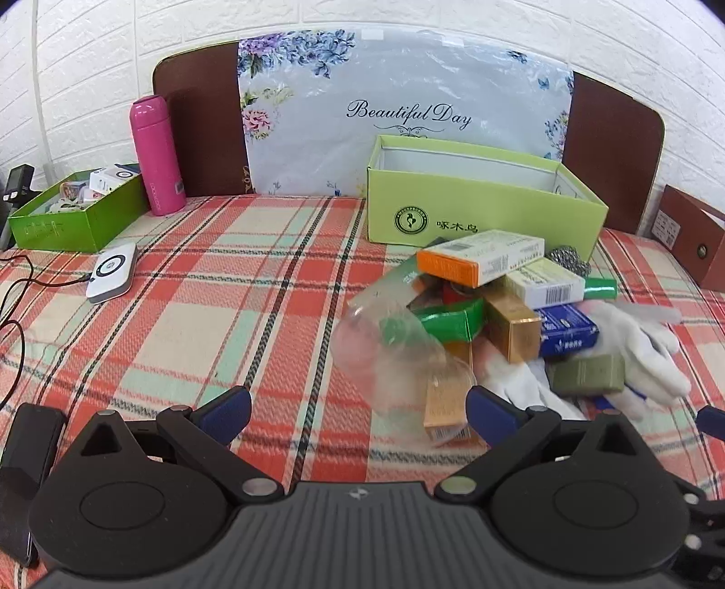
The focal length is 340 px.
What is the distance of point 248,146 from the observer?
0.456 meters

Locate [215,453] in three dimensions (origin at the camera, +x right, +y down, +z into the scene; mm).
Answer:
(-34, 35, 70)

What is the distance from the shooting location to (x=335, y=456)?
0.196 m

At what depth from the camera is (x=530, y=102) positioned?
36.9 cm

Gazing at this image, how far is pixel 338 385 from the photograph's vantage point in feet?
0.787

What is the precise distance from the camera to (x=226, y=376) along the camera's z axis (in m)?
0.241

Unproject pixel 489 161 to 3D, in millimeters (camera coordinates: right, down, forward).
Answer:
(191, -211, 431)

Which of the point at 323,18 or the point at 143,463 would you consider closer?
the point at 143,463

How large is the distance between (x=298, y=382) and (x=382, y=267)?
156 millimetres

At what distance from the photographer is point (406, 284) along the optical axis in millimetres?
292

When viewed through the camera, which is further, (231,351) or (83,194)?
(83,194)

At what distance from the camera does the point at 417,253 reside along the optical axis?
0.925 ft

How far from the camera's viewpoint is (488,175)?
0.445 metres

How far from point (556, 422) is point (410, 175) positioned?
286mm

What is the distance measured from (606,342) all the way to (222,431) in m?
0.250

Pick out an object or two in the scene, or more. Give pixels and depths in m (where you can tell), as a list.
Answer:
- clear plastic cup (398, 362)
- empty light-green cardboard box (480, 199): 0.321 m
- plaid tablecloth (204, 294): 0.310 m

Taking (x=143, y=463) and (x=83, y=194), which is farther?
(x=83, y=194)

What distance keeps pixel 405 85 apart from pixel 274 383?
1.330ft
